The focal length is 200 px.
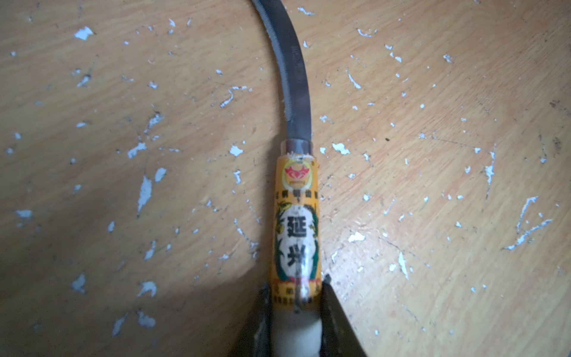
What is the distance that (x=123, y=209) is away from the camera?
9.0cm

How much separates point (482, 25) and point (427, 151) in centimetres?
13.3

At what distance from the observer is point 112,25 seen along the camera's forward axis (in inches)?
4.01

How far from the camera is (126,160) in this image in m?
0.094

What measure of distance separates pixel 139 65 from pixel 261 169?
7.9 cm

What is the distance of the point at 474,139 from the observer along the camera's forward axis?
0.148 m

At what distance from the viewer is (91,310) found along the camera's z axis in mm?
82

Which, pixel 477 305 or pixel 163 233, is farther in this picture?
pixel 477 305

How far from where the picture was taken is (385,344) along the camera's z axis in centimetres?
10.8

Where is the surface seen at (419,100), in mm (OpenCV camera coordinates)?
(90, -54, 142)

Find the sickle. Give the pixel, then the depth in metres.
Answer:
(297, 92), 0.104 metres

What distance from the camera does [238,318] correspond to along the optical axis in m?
0.093

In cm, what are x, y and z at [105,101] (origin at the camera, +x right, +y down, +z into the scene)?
(-9.0, -3.6, 9.6)

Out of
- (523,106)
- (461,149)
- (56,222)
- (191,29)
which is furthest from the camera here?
(523,106)

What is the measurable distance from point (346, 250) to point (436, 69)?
0.145m

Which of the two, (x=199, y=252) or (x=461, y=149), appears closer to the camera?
(x=199, y=252)

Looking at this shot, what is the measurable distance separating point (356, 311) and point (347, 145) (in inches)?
3.41

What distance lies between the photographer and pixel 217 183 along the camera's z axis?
0.101m
